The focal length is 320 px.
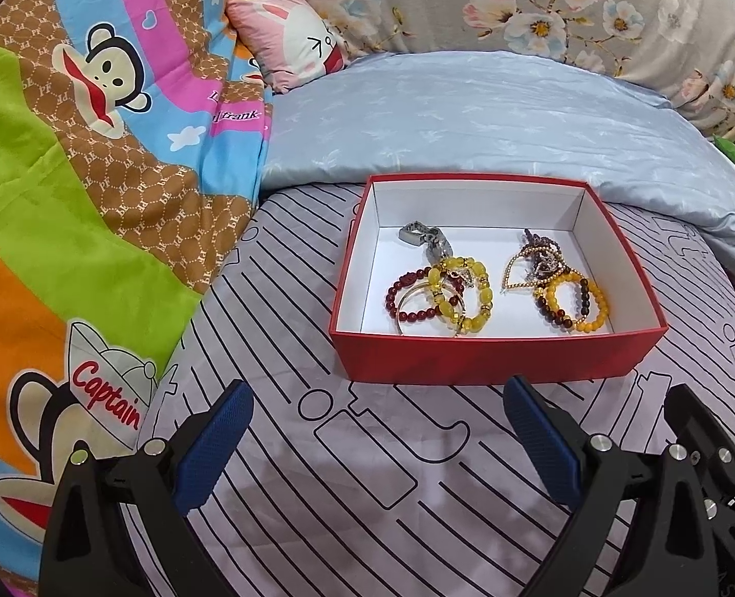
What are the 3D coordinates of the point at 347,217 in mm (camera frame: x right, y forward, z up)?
(-23, 351, 92)

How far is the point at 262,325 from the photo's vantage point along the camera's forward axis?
10.59 inches

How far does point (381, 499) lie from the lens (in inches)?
6.74

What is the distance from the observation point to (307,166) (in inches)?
15.07

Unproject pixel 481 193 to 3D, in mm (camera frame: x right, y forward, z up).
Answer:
(112, 283, 103)

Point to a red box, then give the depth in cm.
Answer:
[498,355], 17.0 cm

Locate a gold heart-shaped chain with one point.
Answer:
(521, 275)

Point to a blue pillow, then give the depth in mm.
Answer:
(478, 119), 428 mm

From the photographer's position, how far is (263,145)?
43.0 centimetres

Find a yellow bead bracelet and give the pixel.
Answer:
[470, 293]

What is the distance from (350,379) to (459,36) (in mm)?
1093

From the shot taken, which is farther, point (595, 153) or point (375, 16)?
point (375, 16)

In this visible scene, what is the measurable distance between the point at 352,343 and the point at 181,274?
27.8 cm

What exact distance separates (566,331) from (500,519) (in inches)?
6.13

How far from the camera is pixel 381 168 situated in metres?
0.361

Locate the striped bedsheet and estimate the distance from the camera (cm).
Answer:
[375, 518], 16.4 cm

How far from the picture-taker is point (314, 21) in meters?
0.670

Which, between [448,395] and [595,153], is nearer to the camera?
[448,395]

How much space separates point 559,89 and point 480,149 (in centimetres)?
52.7

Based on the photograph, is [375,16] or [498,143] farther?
[375,16]

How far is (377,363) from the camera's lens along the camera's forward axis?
197 millimetres

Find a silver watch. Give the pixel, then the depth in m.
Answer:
[427,242], 0.306 m

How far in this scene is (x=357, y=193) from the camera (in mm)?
377
